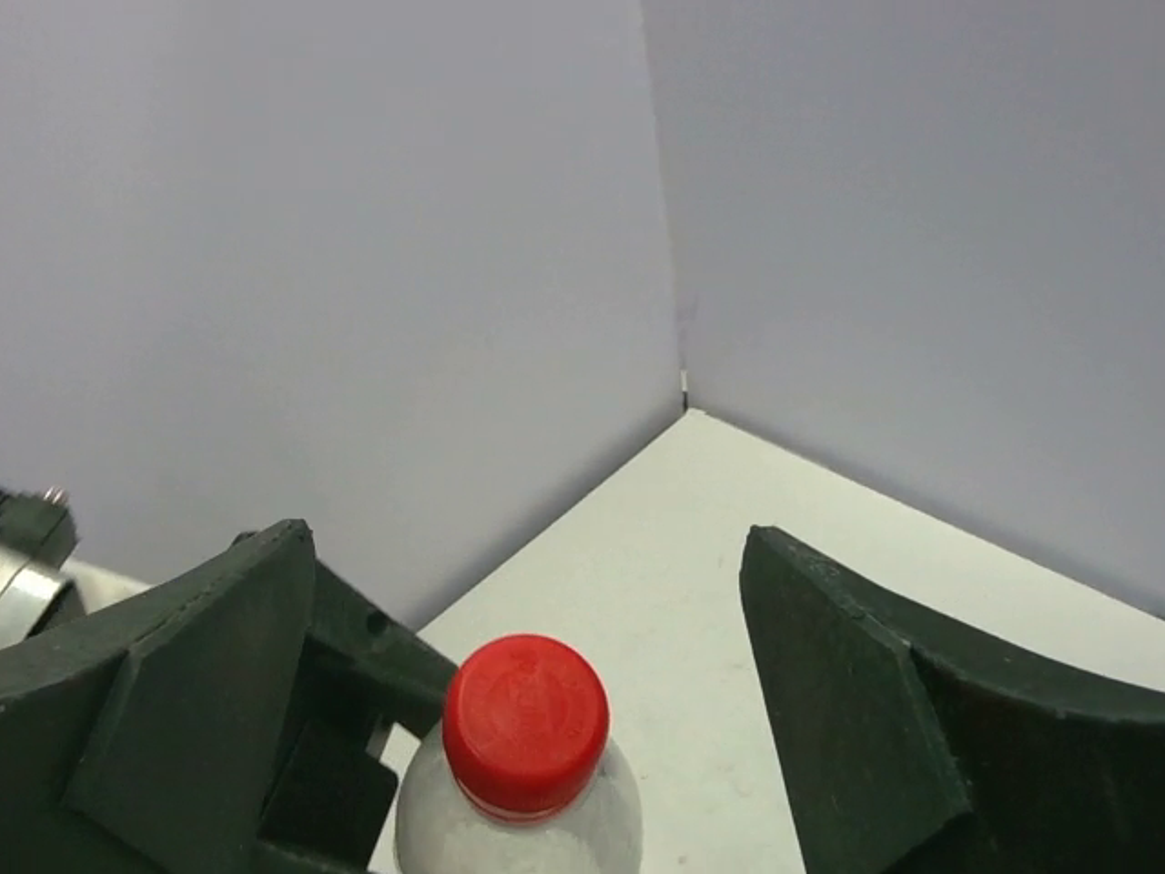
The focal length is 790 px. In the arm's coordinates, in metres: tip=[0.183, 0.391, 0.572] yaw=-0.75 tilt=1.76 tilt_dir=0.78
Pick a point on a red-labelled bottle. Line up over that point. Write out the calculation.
Red-labelled bottle: at (516, 802)
Going straight down, the gripper lands: below the image
Gap right in the image ~ -0.009 m
Gap up in the image ~ -0.032 m, ignoring height (the point only appears above the landing spot because of the viewpoint)
Image right, in the arm's axes = (cos(yaw), sin(yaw)) = (cos(-0.75), sin(-0.75)) = (0.732, -0.682)
Image up, in the arm's axes = (-sin(yaw), cos(yaw)) = (0.682, 0.732)
Move = gap right * image right + gap up * image up = -0.009 * (0.732, -0.682) + (-0.032) * (0.682, 0.732) = (-0.028, -0.017) m
Target = tip + move = (0.183, 0.391) + (-0.028, -0.017) = (0.155, 0.374) m
Distance to move = sqrt((-0.028)**2 + (-0.017)**2) = 0.033 m
Already lined up (within 0.02 m)? 0.033 >= 0.02, so no
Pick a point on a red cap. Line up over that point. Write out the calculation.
Red cap: at (526, 709)
Going straight down, the gripper lands: below the image
Gap right in the image ~ -0.004 m
Gap up in the image ~ -0.020 m, ignoring height (the point only appears above the landing spot because of the viewpoint)
Image right, in the arm's axes = (cos(yaw), sin(yaw)) = (cos(-0.75), sin(-0.75)) = (0.732, -0.682)
Image up, in the arm's axes = (-sin(yaw), cos(yaw)) = (0.682, 0.732)
Move = gap right * image right + gap up * image up = -0.004 * (0.732, -0.682) + (-0.020) * (0.682, 0.732) = (-0.017, -0.012) m
Target = tip + move = (0.183, 0.391) + (-0.017, -0.012) = (0.166, 0.379) m
Distance to move = sqrt((-0.017)**2 + (-0.012)**2) = 0.021 m
Already lined up (within 0.02 m)? 0.021 >= 0.02, so no
